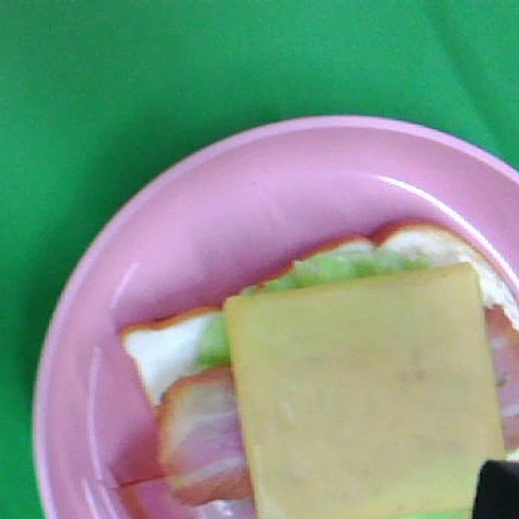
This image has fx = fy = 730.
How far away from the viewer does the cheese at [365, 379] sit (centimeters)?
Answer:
24.7cm
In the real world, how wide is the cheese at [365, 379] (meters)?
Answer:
0.088m
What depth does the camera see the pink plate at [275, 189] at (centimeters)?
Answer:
25.6cm
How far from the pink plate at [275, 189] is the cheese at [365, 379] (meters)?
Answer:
0.072m
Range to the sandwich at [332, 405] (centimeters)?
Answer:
24.6cm
